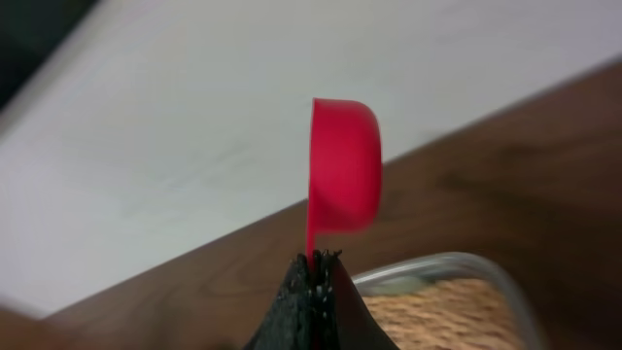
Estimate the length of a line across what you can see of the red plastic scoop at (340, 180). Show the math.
Actual size ≈ 2.3 cm
Edges: (309, 179), (380, 182)
Size in pixels = √((380 - 309)² + (182 - 179)²) = 71 px
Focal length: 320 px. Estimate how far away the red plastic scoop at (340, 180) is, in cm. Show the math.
Distance from the camera = focal length · actual size / size in pixels = 320 · 2.3 / 71 = 10.4 cm
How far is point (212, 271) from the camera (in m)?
0.552
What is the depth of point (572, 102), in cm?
35.8
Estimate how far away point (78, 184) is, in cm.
53.7
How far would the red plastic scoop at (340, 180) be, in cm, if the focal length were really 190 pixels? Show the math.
Distance from the camera = focal length · actual size / size in pixels = 190 · 2.3 / 71 = 6.2 cm
